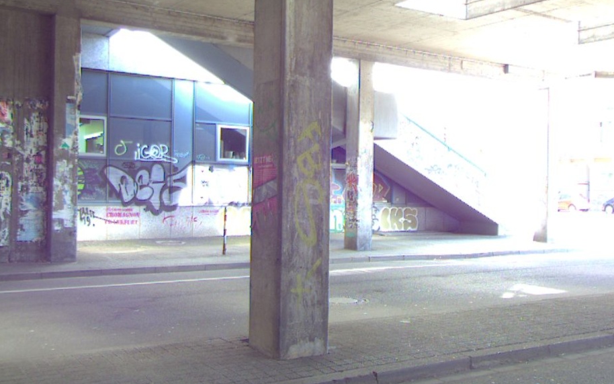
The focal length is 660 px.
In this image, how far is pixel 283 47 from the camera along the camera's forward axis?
5.20 m

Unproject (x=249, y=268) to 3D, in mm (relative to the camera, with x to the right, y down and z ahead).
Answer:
(-480, 607, 5473)

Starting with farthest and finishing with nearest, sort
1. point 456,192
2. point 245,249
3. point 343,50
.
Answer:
point 456,192
point 343,50
point 245,249

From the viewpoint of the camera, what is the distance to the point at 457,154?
2308 cm

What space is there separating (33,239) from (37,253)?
25 centimetres

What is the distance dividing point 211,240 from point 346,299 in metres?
8.28

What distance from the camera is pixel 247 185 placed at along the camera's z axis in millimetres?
5540

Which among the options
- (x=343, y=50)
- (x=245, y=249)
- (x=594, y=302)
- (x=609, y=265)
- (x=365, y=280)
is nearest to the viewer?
(x=245, y=249)

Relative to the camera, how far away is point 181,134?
17326 mm

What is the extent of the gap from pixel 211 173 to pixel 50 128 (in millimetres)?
6266

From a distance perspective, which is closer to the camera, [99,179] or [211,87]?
[99,179]

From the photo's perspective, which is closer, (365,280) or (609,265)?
(365,280)

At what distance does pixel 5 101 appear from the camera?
11726mm

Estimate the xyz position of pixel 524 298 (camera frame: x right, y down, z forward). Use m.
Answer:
(2.66, 1.25, 8.24)

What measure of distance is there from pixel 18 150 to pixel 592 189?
50896 millimetres

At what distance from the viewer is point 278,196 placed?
5202mm

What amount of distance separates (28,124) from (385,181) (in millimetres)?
12034

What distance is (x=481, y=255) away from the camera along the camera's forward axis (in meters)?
15.3

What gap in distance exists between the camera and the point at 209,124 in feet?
58.0

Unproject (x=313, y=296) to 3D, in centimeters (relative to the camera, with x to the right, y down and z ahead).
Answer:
(7, 130, 863)

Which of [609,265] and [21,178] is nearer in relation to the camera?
[21,178]

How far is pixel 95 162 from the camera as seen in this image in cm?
1611

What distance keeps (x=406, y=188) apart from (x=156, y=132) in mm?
8768
